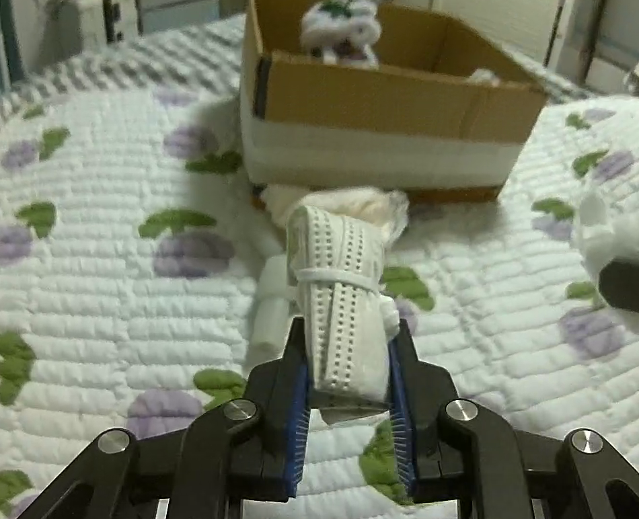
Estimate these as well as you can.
Farther one, the surface at (395,135) or the surface at (51,21)?
The surface at (51,21).
Tell me: the cardboard box at (385,98) or the surface at (366,392), which is nearer the camera?
The surface at (366,392).
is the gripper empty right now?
no, it's holding a folded white bundle
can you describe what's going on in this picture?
a black two-fingered gripper is holding a folded white bundle with rows of small holes and a band around it, above a white quilted cover with purple and green patches. behind it is an open brown and white cardboard box with something white and fuzzy-looking poking out of the top. a few other white items are lying around on the cover.
